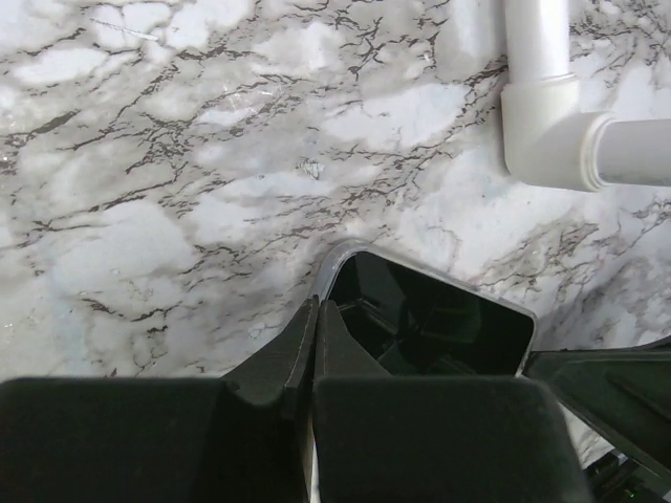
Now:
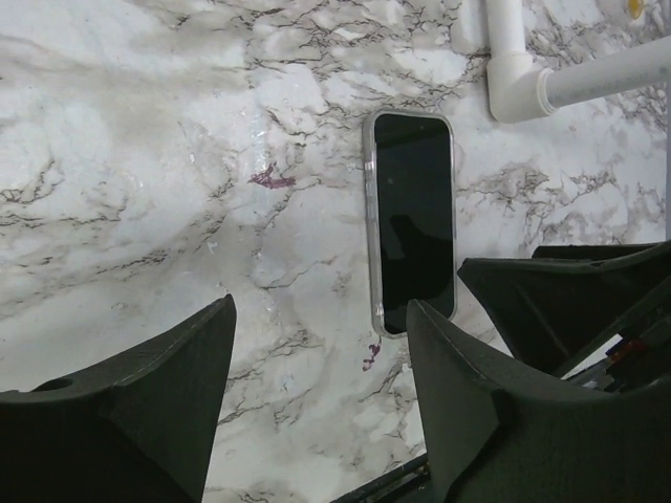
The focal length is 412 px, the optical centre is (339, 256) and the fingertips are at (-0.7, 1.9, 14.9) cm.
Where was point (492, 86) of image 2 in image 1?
[508, 130]
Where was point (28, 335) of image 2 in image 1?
out of view
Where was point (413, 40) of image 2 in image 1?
[361, 86]
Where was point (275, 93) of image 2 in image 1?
[91, 267]
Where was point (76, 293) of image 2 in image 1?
out of view
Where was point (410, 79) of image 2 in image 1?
[358, 155]
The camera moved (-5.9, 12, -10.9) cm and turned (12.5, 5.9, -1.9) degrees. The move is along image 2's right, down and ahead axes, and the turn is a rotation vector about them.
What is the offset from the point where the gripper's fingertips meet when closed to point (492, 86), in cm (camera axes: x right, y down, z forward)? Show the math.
In image 1: (508, 130)
Lens distortion: small
Corrected for the turn = (508, 130) rotated by (-12.5, -5.9, 1.9) degrees = (457, 231)
Shift in y = 231 - 86 = 145 px
Pixels from centre = 231 - 256 = -25 px
Depth = (focal length * move down - pixels from centre * move ahead) / shift = (412 * 12 - (-25) * (-10.9)) / 145 = (4944 - 272.5) / 145 = 4671.5 / 145 = 32.2 cm
Right of the camera ~ 12.1 cm
Down from the camera ~ -13.4 cm
From the fingertips = (right, down, depth) - fingertips = (12.1, -13.4, 32.2) - (-0.7, 1.9, 14.9) = (12.8, -15.3, 17.3) cm
Between the fingers? no
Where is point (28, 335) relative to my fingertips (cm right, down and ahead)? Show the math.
In image 1: out of view, so can't triangulate
Depth by eye ~ 17.3 cm
Right of the camera ~ -13.2 cm
Down from the camera ~ 3.4 cm
From the fingertips = (right, down, depth) - fingertips = (-13.2, 3.4, 17.3) - (-0.7, 1.9, 14.9) = (-12.5, 1.5, 2.4) cm
Between the fingers? no
